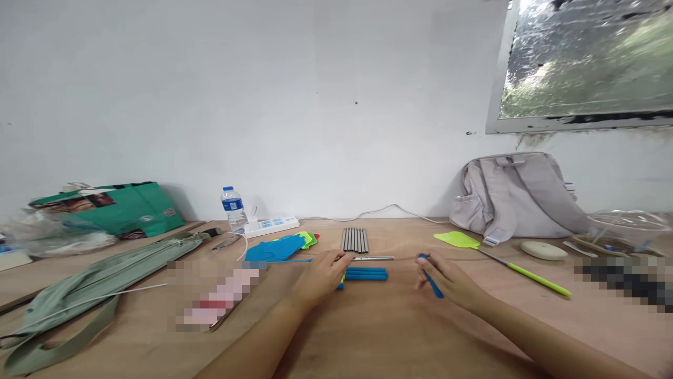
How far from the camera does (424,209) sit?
0.709 metres

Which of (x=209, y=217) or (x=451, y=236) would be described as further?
(x=209, y=217)

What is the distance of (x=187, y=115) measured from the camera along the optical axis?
24.03 inches

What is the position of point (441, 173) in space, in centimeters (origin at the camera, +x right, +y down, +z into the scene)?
(39.9, -9.3, 66.5)

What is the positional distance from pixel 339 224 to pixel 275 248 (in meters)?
0.260

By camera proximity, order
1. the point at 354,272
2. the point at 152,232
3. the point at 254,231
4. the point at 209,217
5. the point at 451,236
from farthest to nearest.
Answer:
the point at 209,217
the point at 152,232
the point at 254,231
the point at 451,236
the point at 354,272

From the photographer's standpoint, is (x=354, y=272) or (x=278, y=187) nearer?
(x=354, y=272)

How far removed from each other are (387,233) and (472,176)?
0.411 meters

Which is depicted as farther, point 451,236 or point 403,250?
point 451,236

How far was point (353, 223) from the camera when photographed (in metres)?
0.694

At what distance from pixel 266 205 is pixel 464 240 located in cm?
76.4

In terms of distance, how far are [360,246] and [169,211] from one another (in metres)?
0.838

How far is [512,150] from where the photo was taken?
2.099 ft

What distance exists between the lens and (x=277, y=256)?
460 mm

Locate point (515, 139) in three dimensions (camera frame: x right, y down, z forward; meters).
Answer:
(0.650, -0.256, 0.627)

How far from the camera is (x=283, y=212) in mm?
762

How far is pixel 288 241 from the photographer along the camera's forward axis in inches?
21.22

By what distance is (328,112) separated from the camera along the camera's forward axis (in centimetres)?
60.9

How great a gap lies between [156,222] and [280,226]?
0.519 metres

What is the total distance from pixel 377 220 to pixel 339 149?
0.416 meters

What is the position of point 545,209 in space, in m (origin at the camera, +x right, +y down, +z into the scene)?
(0.645, 0.078, 0.529)

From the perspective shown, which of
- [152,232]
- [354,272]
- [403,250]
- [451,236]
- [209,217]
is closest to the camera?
[354,272]

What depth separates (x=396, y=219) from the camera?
709 millimetres
